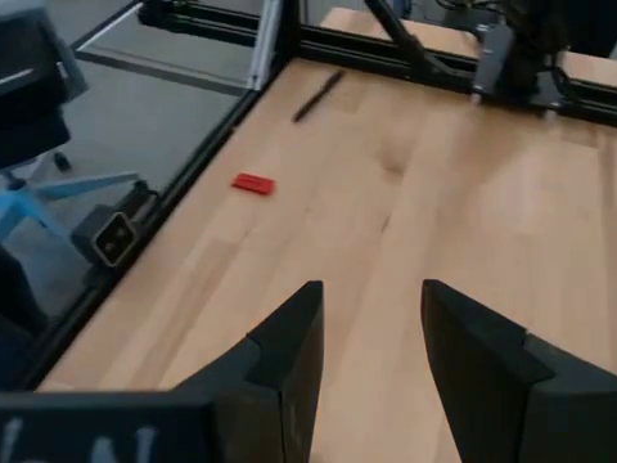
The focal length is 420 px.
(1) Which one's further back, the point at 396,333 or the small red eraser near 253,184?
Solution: the small red eraser near 253,184
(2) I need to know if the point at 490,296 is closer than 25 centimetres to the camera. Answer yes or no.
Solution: no
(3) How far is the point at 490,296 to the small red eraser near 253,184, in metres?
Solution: ~0.293 metres
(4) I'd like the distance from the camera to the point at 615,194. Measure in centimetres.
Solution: ~48.2 centimetres
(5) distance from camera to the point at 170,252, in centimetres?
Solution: ~45.5 centimetres
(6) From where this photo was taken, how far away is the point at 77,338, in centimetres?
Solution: ~40.0 centimetres
